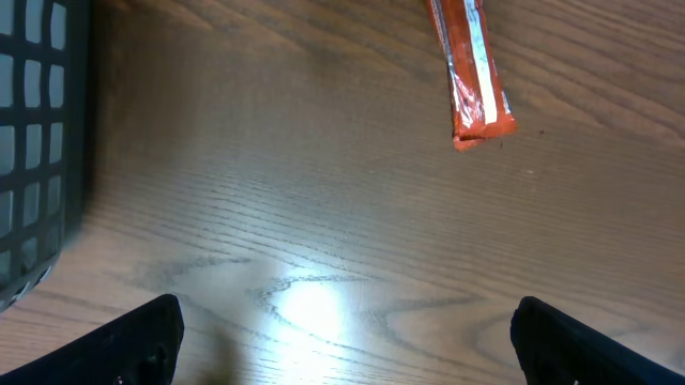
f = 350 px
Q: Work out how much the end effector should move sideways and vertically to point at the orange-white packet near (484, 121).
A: right by 11.3cm, up by 0.1cm
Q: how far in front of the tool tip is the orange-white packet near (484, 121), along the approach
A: 20.6cm
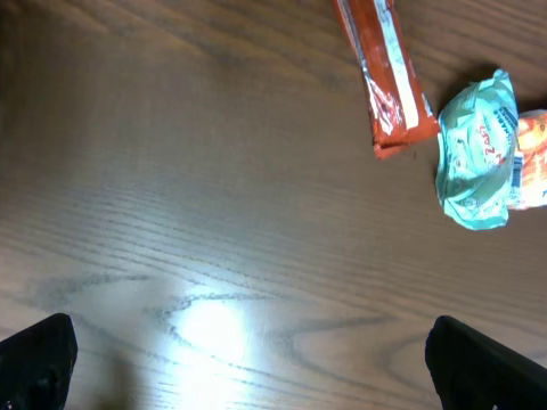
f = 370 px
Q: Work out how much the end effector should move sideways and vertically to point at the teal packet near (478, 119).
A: right by 16.4cm, up by 1.2cm
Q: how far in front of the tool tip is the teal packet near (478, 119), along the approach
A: 19.2cm
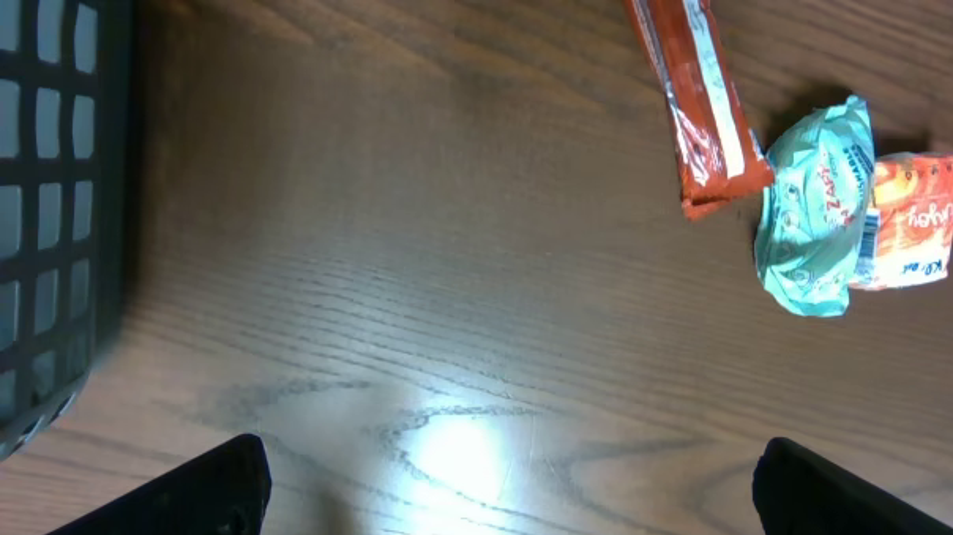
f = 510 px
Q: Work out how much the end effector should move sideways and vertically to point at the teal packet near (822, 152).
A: right by 16.2cm, up by 1.8cm
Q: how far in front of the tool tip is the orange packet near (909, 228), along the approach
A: 19.2cm
